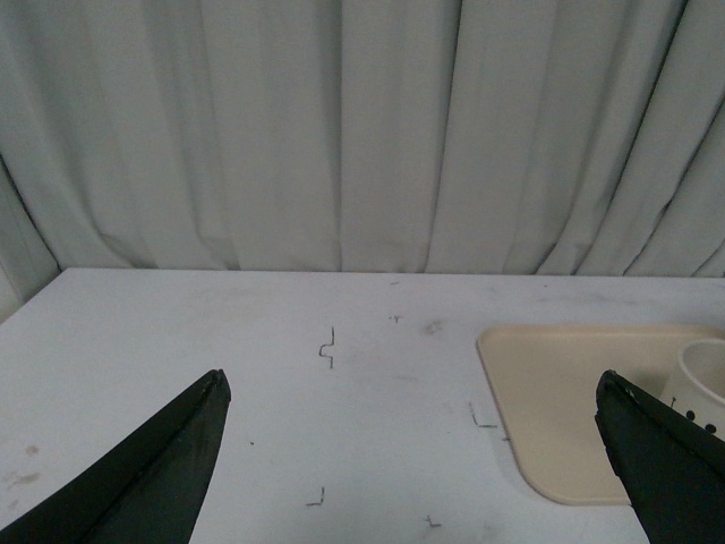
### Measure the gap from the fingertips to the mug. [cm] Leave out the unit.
35.9

